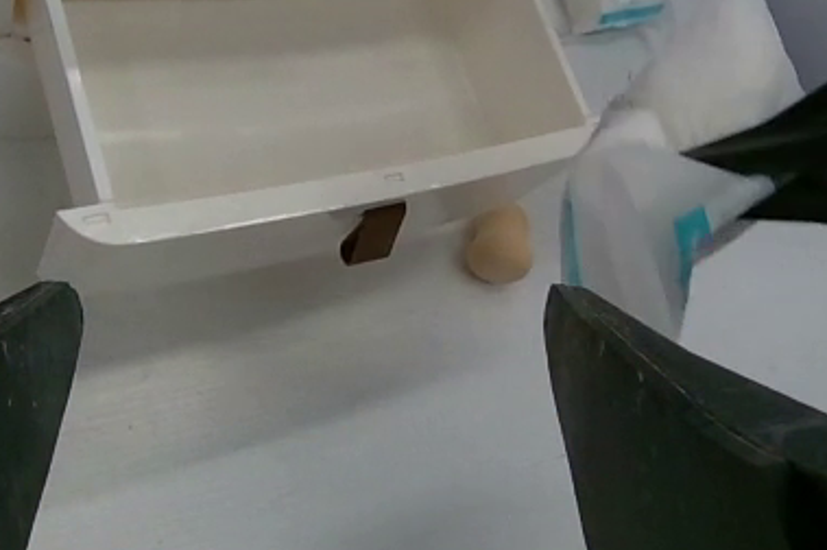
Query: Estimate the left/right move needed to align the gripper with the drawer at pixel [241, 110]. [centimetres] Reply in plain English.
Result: The lateral move that lines the hand up with the drawer at pixel [241, 110] is 4.4 cm to the left.
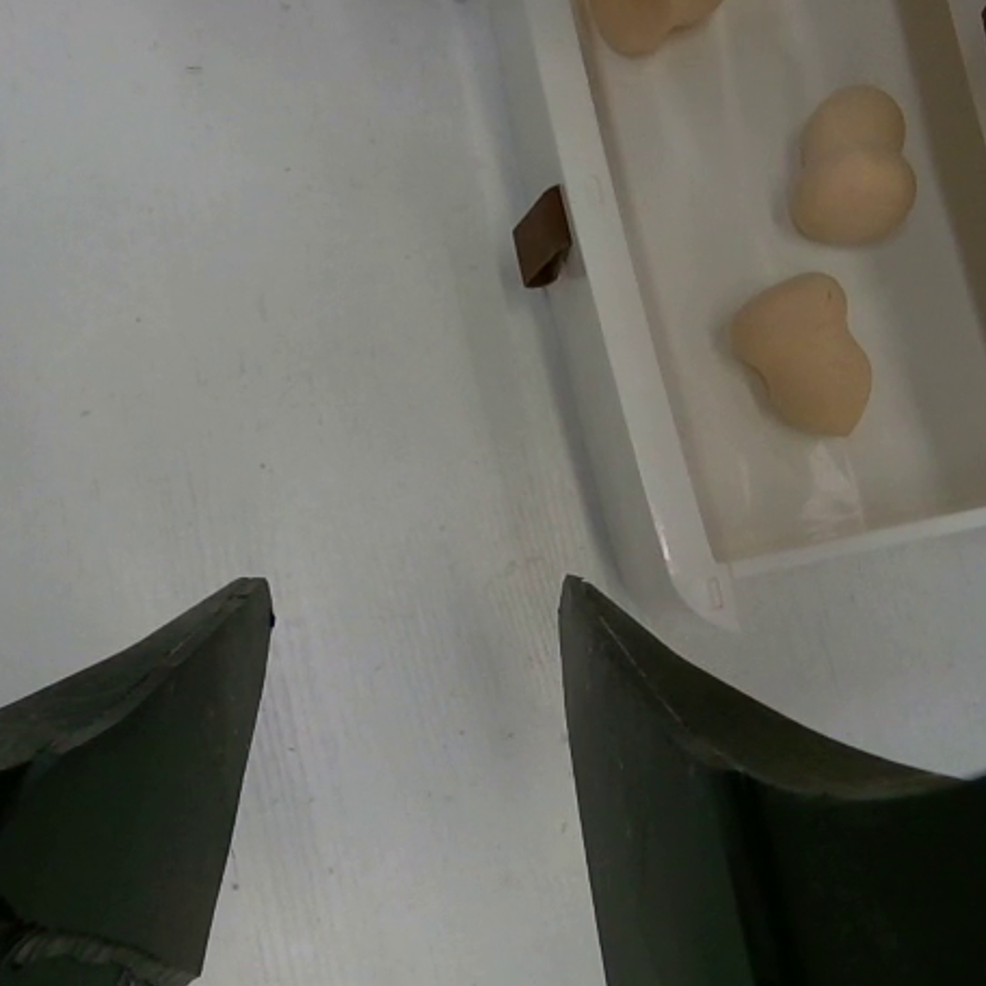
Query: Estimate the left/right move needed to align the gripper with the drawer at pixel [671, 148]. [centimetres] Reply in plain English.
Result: The lateral move that lines the hand up with the drawer at pixel [671, 148] is 9.1 cm to the right.
